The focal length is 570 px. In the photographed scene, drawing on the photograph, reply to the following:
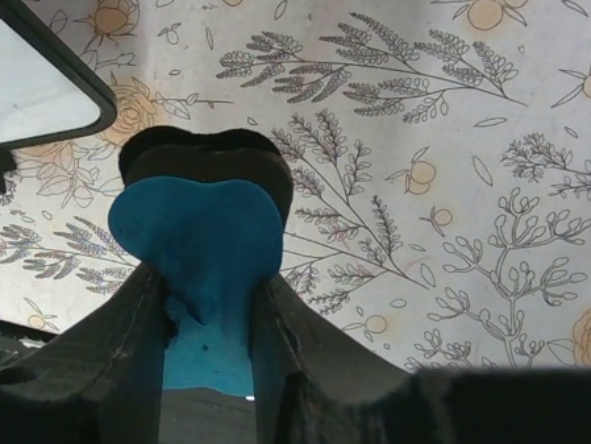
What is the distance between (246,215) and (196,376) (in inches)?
1.98

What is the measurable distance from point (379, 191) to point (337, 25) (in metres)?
0.066

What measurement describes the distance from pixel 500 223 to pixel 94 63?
0.172 metres

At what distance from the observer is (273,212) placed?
11.5cm

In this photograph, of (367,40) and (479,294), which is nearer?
(367,40)

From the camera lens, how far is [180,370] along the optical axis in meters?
0.141

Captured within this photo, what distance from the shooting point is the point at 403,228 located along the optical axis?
0.238 meters

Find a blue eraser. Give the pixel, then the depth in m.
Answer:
(203,233), 0.117 m

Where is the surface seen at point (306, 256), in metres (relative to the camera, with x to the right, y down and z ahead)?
(0.004, 0.014, 0.244)

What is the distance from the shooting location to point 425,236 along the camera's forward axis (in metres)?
0.238

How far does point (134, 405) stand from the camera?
0.078 meters

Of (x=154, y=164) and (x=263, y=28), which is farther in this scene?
(x=263, y=28)

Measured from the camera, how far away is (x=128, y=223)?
115mm

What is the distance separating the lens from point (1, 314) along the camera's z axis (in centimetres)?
26.4

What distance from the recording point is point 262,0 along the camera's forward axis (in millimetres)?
207

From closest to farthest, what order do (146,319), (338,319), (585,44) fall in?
(146,319), (585,44), (338,319)

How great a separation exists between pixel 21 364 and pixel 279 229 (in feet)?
0.186

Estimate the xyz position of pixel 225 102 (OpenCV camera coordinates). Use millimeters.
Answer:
(-28, -47, 221)
